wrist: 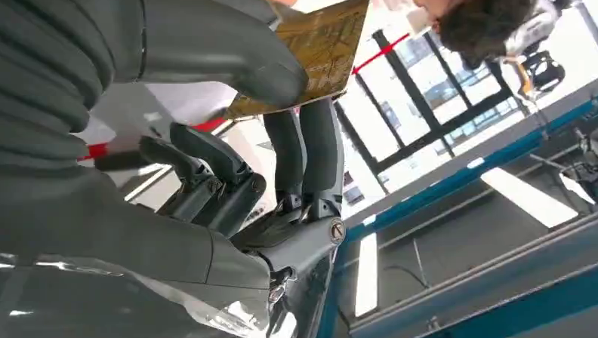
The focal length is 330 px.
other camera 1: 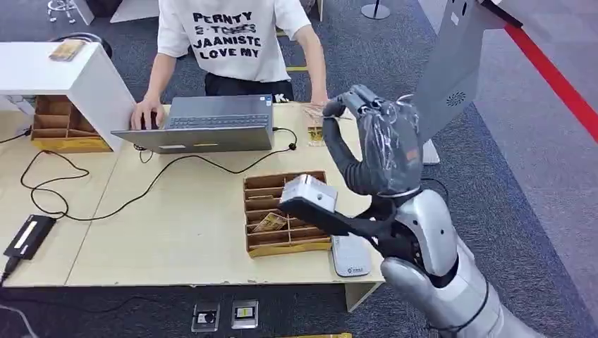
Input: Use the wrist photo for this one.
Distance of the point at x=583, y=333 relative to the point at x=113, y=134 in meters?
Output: roughly 2.56 meters
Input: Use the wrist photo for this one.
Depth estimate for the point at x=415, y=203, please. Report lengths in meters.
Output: roughly 3.83 meters
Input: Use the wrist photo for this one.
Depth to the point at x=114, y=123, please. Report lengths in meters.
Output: roughly 1.06 meters
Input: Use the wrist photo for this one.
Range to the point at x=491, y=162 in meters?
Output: roughly 3.50 meters
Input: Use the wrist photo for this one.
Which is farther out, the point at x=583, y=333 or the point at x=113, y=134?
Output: the point at x=583, y=333
